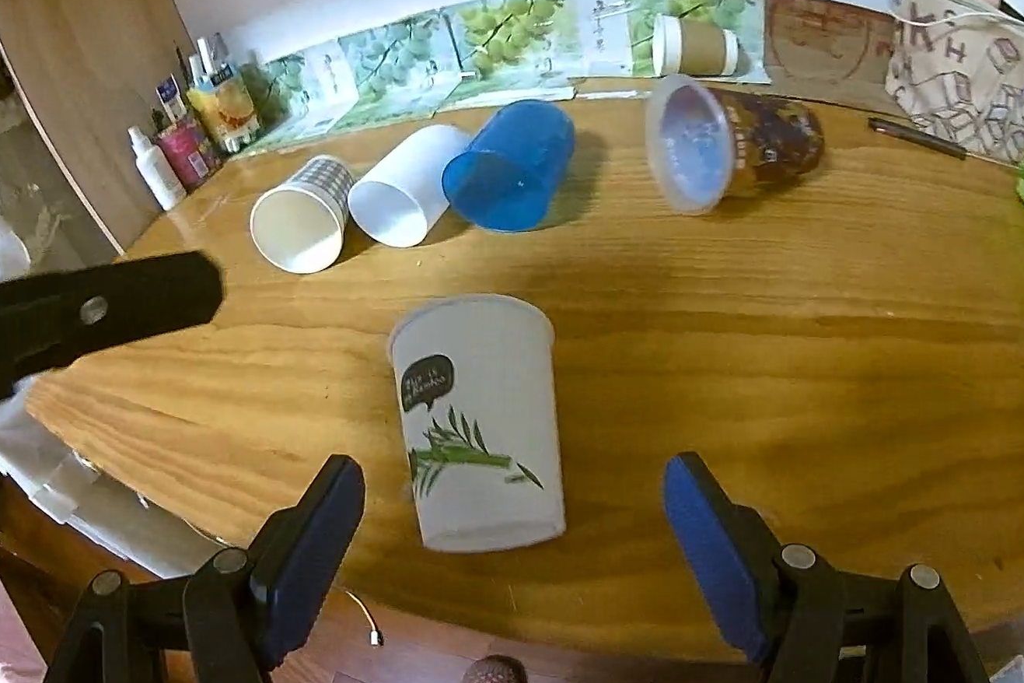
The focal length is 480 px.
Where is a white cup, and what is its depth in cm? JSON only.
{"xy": [471, 360], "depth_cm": 15.7}
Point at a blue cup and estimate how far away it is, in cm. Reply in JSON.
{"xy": [501, 184], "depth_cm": 29.1}
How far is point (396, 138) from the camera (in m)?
0.46
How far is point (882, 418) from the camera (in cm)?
17.6
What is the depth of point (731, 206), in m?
0.29
